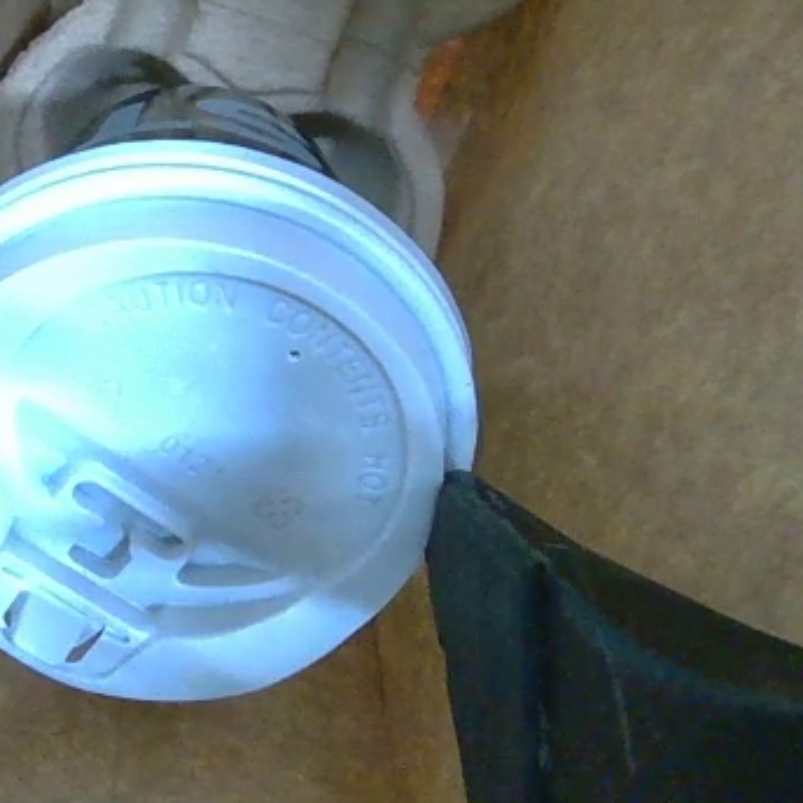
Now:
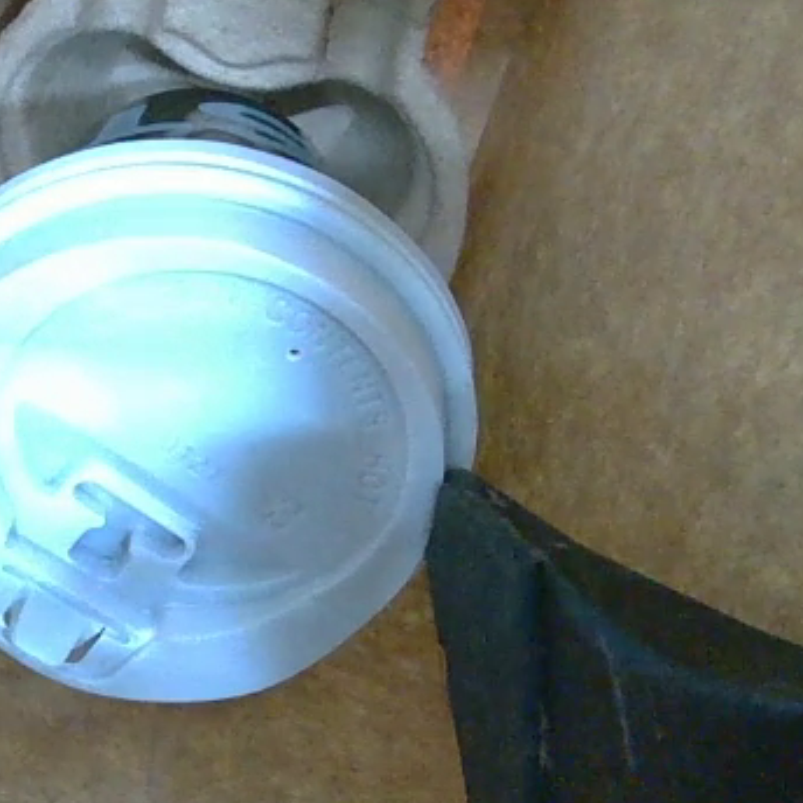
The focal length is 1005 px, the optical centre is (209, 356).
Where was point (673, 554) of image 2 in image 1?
[607, 536]
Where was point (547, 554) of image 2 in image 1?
on the gripper
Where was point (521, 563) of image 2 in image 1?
on the gripper
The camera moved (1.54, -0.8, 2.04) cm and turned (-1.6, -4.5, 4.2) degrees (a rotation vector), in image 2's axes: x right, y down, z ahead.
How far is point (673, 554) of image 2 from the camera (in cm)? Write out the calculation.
In image 1: (607, 536)
Lens distortion: small
With the camera's turn undone = (607, 536) rotated by (1.6, 4.5, -4.2) degrees = (711, 480)
Parallax in y = 480 - 554 = -74 px
Pixels from centre = 480 - 356 = 124 px
Depth = (focal length * move down - pixels from centre * move ahead) / parallax = (1005 * (-0.8) - 124 * 2.04) / (-74) = (-804 - 252.96) / (-74) = -1056.96 / (-74) = 14.3 cm
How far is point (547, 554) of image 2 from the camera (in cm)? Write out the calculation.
In image 1: it moves with the camera, so can't triangulate
Depth by eye: about 10.1 cm
